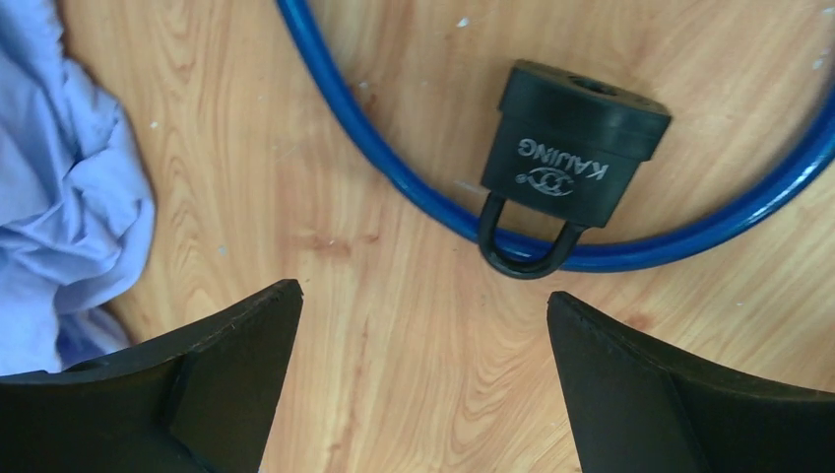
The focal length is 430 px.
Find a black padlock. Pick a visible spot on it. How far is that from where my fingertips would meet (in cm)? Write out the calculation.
Where the fingertips would meet: at (423, 294), depth ≈ 14.9 cm
Black padlock: at (581, 128), depth ≈ 14.3 cm
Ahead = object depth − fingertip depth = 14.3 − 14.9 = -0.6 cm
Right of the fingertips ≈ 5.4 cm
Down from the fingertips ≈ -5.6 cm
Distance = √(ahead² + right² + down²) = √((-0.6)² + 5.4² + (-5.6)²) = 7.8 cm
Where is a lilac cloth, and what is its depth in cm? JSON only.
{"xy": [77, 204], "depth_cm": 25.5}
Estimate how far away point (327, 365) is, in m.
0.305
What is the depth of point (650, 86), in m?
0.156
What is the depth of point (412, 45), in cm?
17.4
